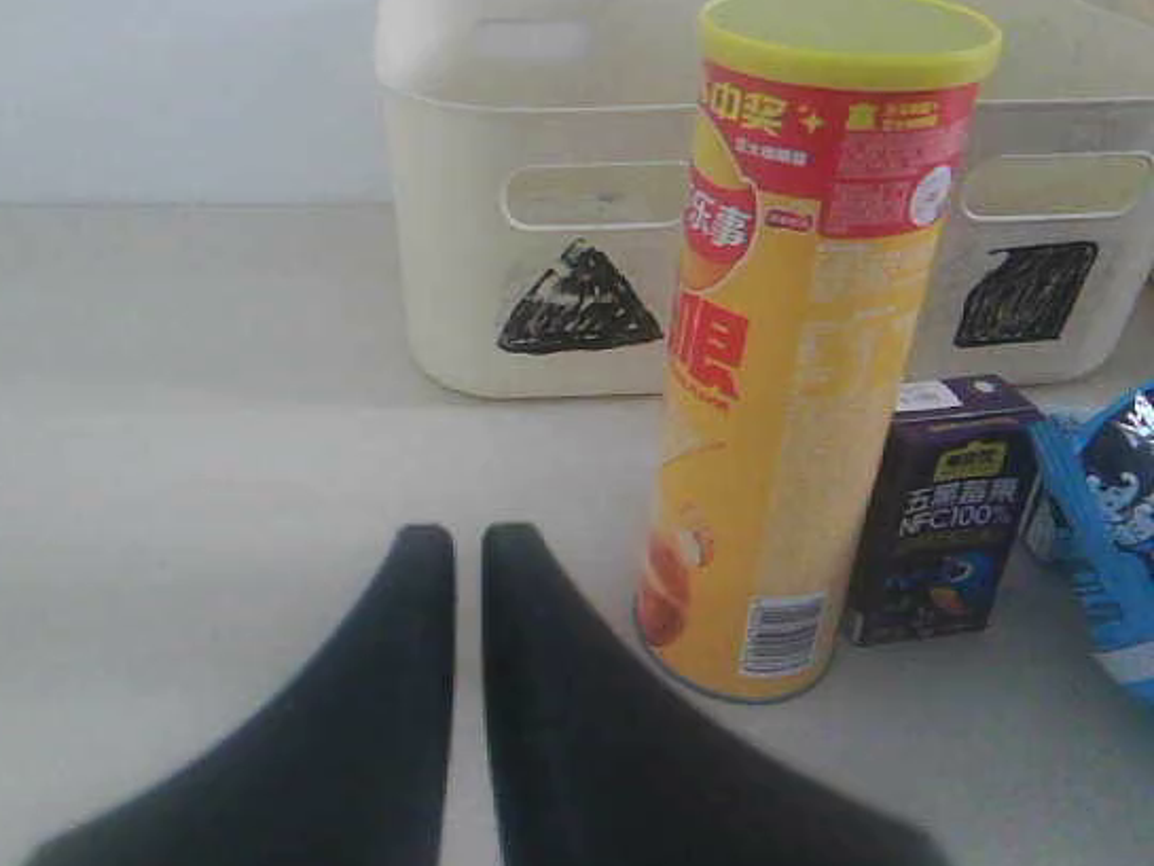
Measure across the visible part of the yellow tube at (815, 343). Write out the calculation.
True size ≈ 6.1 cm
Edge pixels: (674, 304), (904, 368)
Size in pixels = √((904 − 674)² + (368 − 304)²) = 239 px
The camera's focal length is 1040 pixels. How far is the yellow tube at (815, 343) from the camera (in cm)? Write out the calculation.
Depth = focal length × true size / size in pixels = 1040 × 6.1 / 239 = 26.5 cm
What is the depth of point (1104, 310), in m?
0.465
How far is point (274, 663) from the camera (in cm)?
35.1
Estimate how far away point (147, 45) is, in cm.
62.9
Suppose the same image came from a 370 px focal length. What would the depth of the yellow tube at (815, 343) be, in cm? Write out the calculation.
Depth = focal length × true size / size in pixels = 370 × 6.1 / 239 = 9.4 cm
